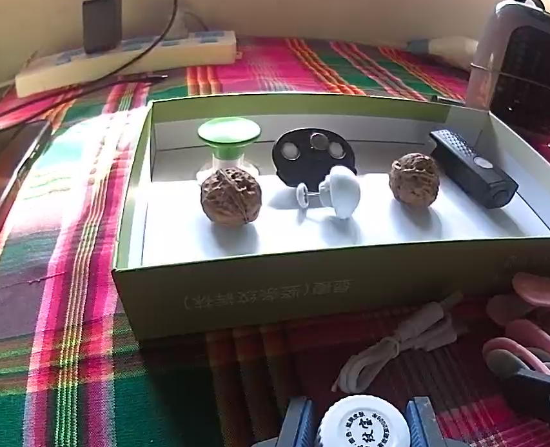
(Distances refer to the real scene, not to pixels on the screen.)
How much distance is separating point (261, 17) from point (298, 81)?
8.29 inches

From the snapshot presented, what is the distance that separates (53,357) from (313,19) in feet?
1.754

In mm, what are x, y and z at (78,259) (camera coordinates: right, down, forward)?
(-93, 12, 172)

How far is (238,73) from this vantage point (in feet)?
1.257

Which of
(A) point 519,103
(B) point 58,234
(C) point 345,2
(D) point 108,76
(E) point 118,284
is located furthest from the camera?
(C) point 345,2

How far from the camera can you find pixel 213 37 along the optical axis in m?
0.415

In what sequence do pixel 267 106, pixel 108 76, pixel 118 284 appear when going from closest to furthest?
1. pixel 118 284
2. pixel 267 106
3. pixel 108 76

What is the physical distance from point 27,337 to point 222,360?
0.286 ft

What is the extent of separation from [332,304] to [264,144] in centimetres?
14.1

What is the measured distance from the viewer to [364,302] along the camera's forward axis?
147 mm

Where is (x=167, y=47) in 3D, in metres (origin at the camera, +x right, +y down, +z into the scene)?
(-0.120, -0.190, 0.387)

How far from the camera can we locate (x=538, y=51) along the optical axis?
0.269m

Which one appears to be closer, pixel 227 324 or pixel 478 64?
pixel 227 324

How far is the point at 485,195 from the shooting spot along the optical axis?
209 millimetres

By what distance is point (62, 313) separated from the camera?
15.0cm

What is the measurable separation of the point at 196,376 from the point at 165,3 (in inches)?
19.76

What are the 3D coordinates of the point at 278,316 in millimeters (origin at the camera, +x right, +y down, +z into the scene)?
(1, 34, 143)

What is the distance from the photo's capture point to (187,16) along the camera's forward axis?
0.478 meters

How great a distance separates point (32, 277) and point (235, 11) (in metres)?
0.458

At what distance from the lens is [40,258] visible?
6.82 inches

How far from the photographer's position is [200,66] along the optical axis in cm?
39.9

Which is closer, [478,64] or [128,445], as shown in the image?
[128,445]

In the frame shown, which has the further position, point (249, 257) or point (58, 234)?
point (58, 234)
